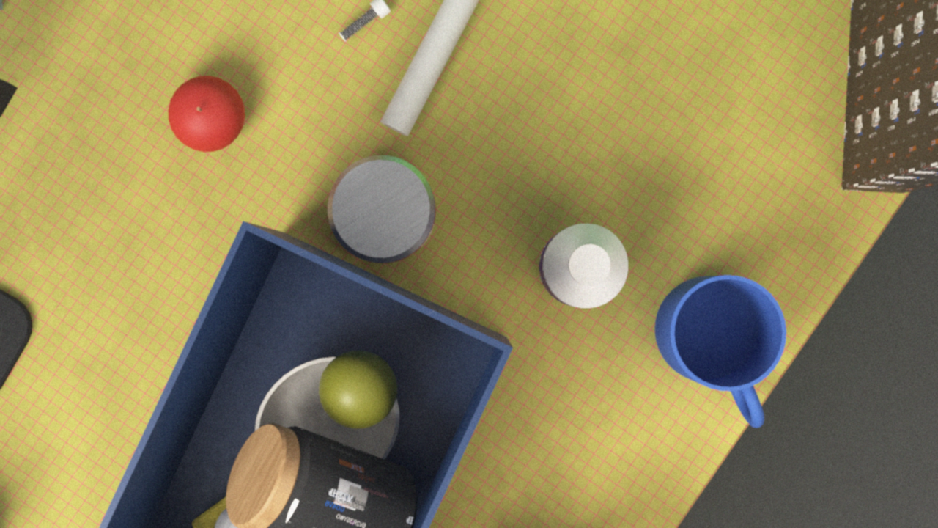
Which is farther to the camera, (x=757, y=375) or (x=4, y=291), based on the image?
(x=4, y=291)

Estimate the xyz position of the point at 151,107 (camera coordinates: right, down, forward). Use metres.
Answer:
(-0.257, -0.127, 1.294)

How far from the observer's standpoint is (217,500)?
128.6 centimetres

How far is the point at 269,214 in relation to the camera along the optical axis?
50.86 inches

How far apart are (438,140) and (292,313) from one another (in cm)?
18.3

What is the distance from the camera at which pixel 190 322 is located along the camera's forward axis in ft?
4.24

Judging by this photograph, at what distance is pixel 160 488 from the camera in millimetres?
1240

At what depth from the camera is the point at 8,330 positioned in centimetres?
128.2

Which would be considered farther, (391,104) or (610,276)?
(391,104)

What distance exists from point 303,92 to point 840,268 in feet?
1.50

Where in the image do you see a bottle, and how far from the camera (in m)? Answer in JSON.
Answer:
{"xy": [583, 265], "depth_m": 1.154}

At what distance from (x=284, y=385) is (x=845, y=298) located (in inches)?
39.40

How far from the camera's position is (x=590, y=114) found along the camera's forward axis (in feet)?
4.24

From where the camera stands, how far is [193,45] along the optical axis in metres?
1.29

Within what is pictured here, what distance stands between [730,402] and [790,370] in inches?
29.44

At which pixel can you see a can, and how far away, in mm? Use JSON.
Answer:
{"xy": [381, 209], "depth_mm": 1256}

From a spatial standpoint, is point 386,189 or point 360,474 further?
point 386,189

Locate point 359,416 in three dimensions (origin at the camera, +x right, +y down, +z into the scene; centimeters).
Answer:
(-8.0, 11.2, 117.1)

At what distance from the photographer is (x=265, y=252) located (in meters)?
1.21
